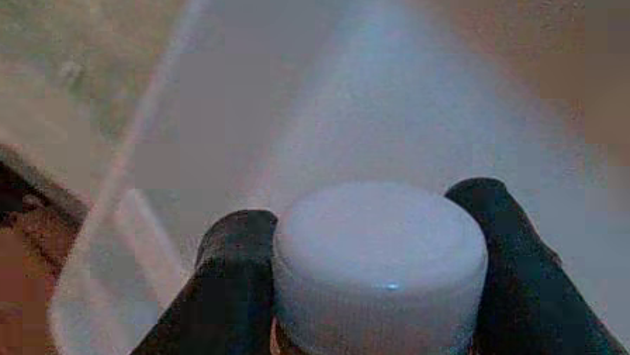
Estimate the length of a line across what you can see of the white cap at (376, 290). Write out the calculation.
Actual size ≈ 2.6 cm
Opposite edges: (276, 290), (481, 290)
Size in pixels = 481 - 276 = 205 px
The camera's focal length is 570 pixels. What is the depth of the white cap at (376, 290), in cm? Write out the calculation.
Distance from the camera = focal length * actual size / size in pixels = 570 * 2.6 / 205 = 7.2 cm
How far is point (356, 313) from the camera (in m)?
0.066
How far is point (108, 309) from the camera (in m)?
0.290
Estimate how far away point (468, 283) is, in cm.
6.9
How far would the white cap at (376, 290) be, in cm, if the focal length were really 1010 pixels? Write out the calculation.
Distance from the camera = focal length * actual size / size in pixels = 1010 * 2.6 / 205 = 12.8 cm
